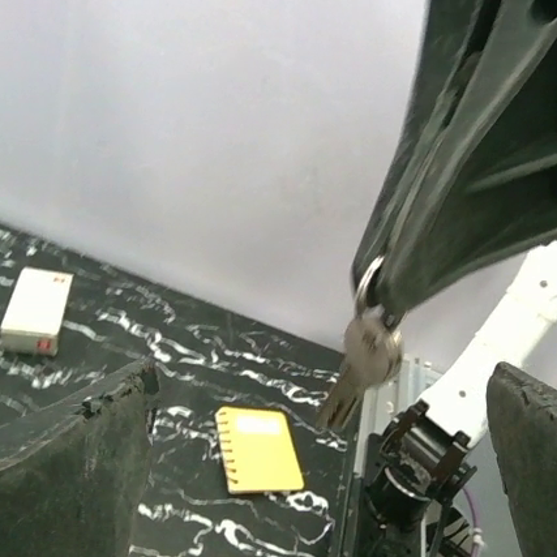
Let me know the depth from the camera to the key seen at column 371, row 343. Approx. 147 mm.
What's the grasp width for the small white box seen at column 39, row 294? Approx. 58 mm.
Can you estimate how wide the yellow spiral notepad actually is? Approx. 81 mm.
